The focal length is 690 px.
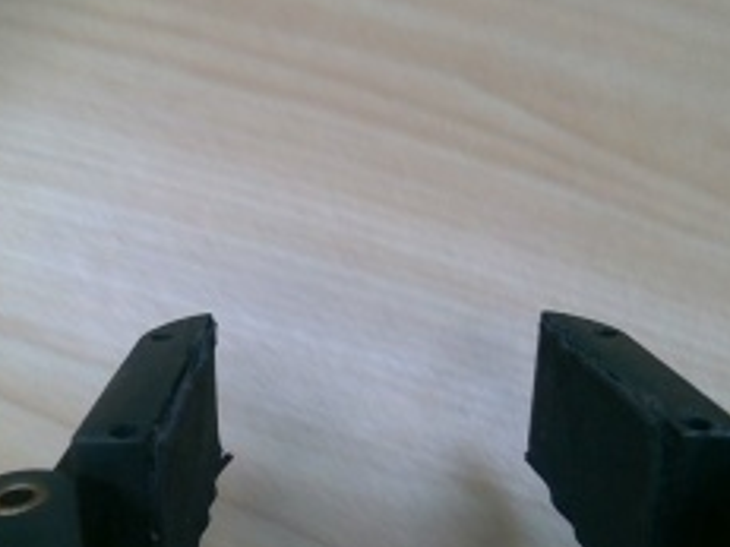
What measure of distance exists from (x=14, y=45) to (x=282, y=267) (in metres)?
0.09

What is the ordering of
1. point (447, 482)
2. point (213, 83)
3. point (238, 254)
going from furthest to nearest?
point (213, 83) > point (238, 254) > point (447, 482)

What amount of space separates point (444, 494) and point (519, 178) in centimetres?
7.3

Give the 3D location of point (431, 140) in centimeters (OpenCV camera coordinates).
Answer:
(1.5, -3.0, 15.8)

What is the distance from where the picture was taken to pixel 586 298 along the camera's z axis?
13.9 centimetres

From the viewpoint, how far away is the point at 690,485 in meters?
0.07

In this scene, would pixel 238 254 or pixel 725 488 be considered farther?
pixel 238 254

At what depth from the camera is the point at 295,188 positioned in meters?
0.15

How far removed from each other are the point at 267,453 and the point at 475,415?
3.8 cm

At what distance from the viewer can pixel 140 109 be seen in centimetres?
15.6

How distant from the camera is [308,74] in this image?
0.545 feet

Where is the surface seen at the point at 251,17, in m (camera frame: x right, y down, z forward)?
(-0.029, -0.064, 0.175)

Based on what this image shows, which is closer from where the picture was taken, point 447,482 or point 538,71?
point 447,482

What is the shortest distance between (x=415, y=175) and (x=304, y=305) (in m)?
0.04

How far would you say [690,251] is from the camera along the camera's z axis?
14.8 cm

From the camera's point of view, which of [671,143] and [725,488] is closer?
[725,488]

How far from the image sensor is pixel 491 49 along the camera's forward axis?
176 millimetres

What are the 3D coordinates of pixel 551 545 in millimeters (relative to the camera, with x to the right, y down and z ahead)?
(31, 45, 113)

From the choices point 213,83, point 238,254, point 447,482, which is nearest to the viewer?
point 447,482

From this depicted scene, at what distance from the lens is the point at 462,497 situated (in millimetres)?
116

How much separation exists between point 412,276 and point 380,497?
4.5 cm

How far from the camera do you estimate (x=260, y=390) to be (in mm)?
122

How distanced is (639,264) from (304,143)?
7.5cm
